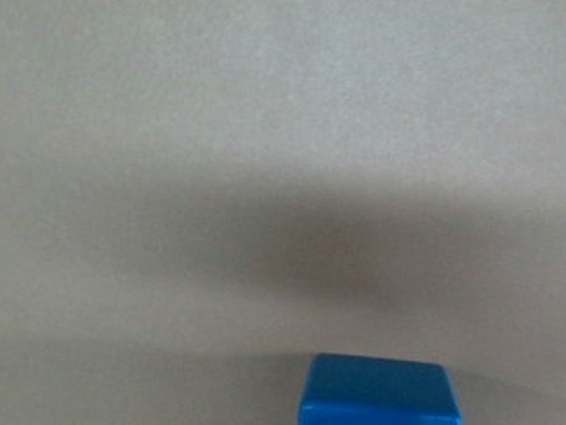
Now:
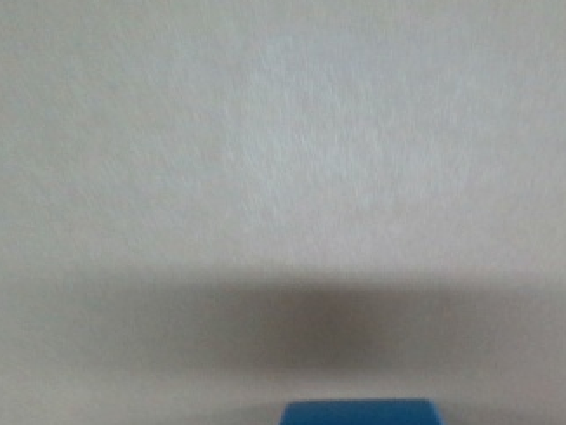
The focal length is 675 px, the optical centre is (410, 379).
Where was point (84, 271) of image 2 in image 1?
[141, 211]
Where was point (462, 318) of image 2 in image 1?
[480, 295]
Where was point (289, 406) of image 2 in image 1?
[314, 356]
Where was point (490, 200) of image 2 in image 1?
[520, 190]
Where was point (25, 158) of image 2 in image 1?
[97, 101]
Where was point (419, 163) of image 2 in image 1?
[459, 149]
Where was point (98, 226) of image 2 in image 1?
[158, 172]
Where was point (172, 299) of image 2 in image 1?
[219, 246]
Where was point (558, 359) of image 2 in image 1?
[561, 342]
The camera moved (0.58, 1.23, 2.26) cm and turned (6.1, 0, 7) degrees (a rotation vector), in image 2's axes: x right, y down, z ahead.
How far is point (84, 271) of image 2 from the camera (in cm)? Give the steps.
Match in image 1: (141, 211)
Lens distortion: small
Without the rotation = (141, 211) rotated by (-6.1, 0, -7) degrees = (132, 319)
Parallax in x = 132 − 84 = 48 px
Pixels from centre = 132 − 410 = -278 px
Depth = (focal length × move right − pixels from centre × move ahead) ÷ parallax = (675 × 0.58 − (-278) × 2.26) ÷ 48 = (391.5 − (-628.28)) ÷ 48 = 1019.78 ÷ 48 = 21.2 cm
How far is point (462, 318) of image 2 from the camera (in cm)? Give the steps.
Match in image 1: (480, 295)
Lens distortion: small
Without the rotation = (480, 295) rotated by (-6.1, 0, -7) degrees = (473, 359)
Parallax in y = 359 − 318 = 41 px
Pixels from centre = 359 − 379 = -20 px
Depth = (focal length × move down − pixels from centre × move ahead) ÷ parallax = (675 × 1.23 − (-20) × 2.26) ÷ 41 = (830.25 − (-45.2)) ÷ 41 = 875.45 ÷ 41 = 21.4 cm
